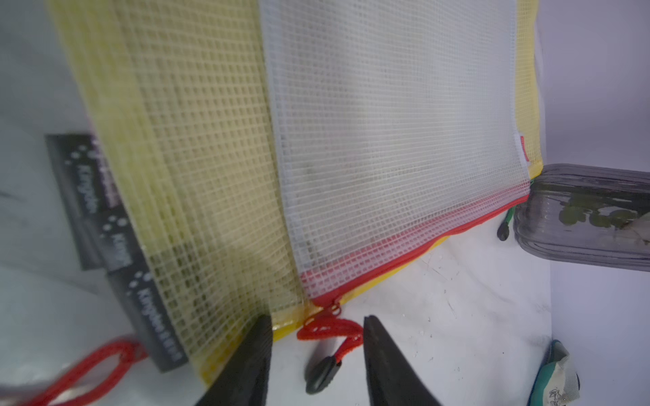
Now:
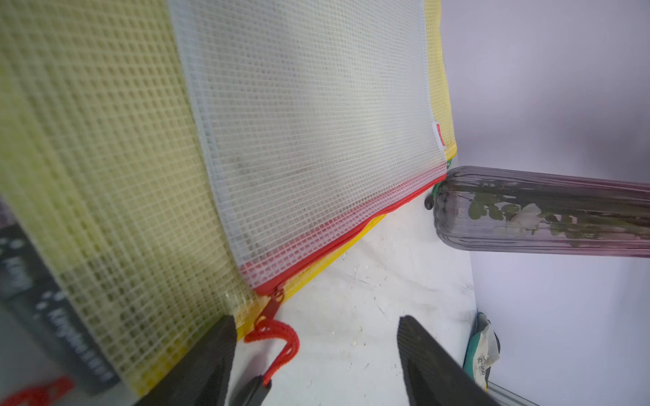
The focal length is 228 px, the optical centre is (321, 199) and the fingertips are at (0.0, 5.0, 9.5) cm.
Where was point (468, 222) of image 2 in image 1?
[558, 227]
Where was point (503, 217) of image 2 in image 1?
[610, 225]
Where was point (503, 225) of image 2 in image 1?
[611, 234]
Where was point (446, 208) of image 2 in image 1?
[530, 209]
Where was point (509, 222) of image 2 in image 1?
[620, 231]
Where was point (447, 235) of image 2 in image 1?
[528, 239]
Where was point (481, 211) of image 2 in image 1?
[579, 216]
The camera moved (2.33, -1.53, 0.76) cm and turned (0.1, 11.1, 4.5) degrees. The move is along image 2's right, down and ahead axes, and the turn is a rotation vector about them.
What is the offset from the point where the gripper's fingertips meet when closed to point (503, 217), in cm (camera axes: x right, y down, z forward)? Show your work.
Match in image 1: (610, 225)
Lens distortion: small
Corrected for the turn = (610, 225) rotated by (-0.1, -11.1, -4.5) degrees = (518, 204)
Disparity in x = 518 - 503 = 15 px
Pixels from centre = 518 - 321 = 197 px
Depth = (focal length * move right - pixels from centre * move ahead) / disparity = (228 * 2.33 - 197 * 0.76) / 15 = (531.24 - 149.72) / 15 = 381.52 / 15 = 25.4 cm
Right of the camera: about 20.4 cm
Down from the camera: about 1.9 cm
From the fingertips = (right, down, depth) - fingertips = (20.4, 1.9, 25.4) - (0.0, 5.0, 9.5) = (20.4, -3.1, 15.9) cm
Between the fingers? no
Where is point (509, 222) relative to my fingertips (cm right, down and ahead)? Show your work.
Match in image 1: (620, 231)
Lens distortion: small
Corrected for the turn = (620, 231) rotated by (-0.1, -11.1, -4.5) degrees = (524, 208)
Disparity in x = 524 - 509 = 15 px
Pixels from centre = 524 - 321 = 203 px
Depth = (focal length * move right - pixels from centre * move ahead) / disparity = (228 * 2.33 - 203 * 0.76) / 15 = (531.24 - 154.28) / 15 = 376.96 / 15 = 25.1 cm
Right of the camera: about 20.8 cm
Down from the camera: about 2.4 cm
From the fingertips = (right, down, depth) - fingertips = (20.8, 2.4, 25.1) - (0.0, 5.0, 9.5) = (20.8, -2.6, 15.6) cm
Between the fingers? no
